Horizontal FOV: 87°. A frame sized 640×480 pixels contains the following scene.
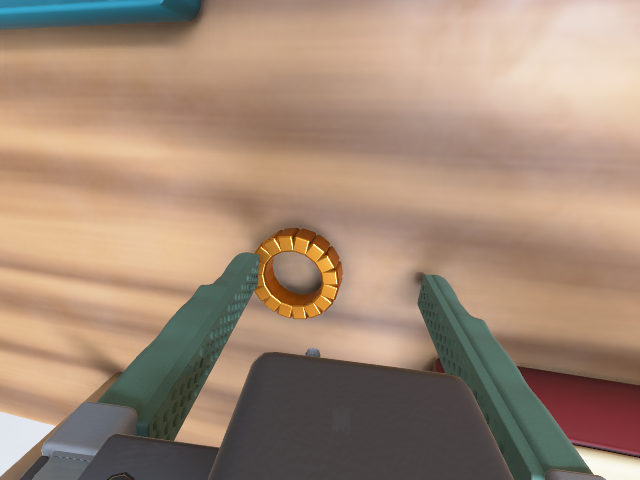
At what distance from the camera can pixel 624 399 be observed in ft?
0.525

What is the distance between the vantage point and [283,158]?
0.566 ft

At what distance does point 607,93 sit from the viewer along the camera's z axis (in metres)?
0.133

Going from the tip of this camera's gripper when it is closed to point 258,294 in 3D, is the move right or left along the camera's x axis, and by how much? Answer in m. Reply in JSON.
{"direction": "left", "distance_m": 0.044}

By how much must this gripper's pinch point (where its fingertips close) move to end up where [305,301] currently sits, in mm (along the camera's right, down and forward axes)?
(-18, 15, 20)

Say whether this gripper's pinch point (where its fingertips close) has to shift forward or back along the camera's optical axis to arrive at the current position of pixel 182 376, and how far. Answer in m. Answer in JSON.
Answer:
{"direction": "back", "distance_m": 0.080}

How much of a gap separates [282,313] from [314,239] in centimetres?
4.8

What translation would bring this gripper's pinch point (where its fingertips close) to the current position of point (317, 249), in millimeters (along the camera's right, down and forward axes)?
(-11, -15, 3)

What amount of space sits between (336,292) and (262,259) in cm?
4.3

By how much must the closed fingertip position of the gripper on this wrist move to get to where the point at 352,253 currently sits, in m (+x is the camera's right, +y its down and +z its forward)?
(0.008, -0.012, 0.015)

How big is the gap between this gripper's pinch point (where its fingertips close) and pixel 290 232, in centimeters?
3.5

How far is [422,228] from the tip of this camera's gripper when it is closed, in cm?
4.9

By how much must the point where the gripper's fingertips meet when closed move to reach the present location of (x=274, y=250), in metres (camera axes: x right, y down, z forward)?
(-0.033, -0.014, 0.009)

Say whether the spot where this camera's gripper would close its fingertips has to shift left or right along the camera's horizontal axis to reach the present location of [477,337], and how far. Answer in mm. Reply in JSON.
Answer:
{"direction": "right", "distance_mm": 44}

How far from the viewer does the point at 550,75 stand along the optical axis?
135 millimetres

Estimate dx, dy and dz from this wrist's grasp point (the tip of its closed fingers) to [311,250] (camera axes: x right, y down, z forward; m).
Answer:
(-0.014, -0.014, 0.004)

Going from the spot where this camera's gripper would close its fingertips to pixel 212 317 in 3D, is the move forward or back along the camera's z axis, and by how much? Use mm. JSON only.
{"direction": "back", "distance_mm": 57}

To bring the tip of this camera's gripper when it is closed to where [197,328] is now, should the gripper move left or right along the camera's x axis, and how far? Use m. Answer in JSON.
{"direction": "left", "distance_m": 0.047}

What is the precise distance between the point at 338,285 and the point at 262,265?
42mm

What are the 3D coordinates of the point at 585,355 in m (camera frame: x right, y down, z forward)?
(0.136, 0.059, 0.172)
